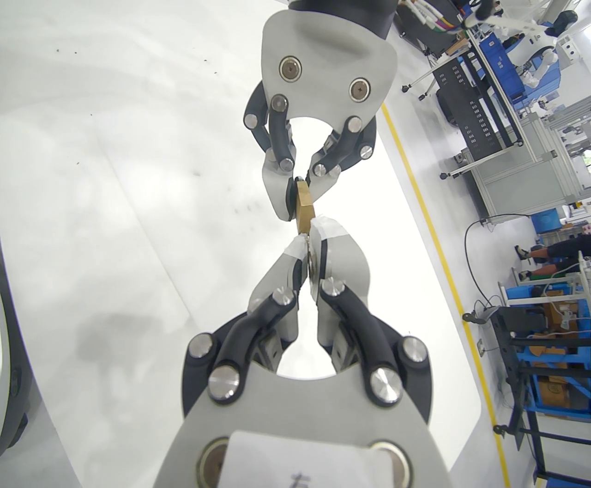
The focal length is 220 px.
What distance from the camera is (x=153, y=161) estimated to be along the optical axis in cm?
24.3

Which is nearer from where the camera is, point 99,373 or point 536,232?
point 99,373

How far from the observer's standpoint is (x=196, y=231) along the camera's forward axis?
0.249 m

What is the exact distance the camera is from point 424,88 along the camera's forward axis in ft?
9.681

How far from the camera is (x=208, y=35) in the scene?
0.322 meters

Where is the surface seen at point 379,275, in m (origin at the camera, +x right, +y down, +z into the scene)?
(0.143, 0.070, 0.377)

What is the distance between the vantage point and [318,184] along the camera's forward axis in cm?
15.2

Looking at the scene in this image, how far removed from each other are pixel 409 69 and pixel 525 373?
3.670 m

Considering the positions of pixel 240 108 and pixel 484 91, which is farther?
pixel 484 91

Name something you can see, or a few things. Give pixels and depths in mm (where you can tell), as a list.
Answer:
- key (314, 264)
- brass padlock (304, 214): 146 mm

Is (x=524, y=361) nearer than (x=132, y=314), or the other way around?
(x=132, y=314)

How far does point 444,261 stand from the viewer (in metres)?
1.860

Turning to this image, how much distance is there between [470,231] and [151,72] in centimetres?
294.5

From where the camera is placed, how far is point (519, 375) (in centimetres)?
164.0

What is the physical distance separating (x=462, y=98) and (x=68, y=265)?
317.5 cm

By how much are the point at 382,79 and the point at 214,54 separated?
328mm

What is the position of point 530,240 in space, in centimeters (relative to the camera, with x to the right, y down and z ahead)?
(437.1, 11.6, 383.0)

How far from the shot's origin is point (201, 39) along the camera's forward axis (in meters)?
0.314
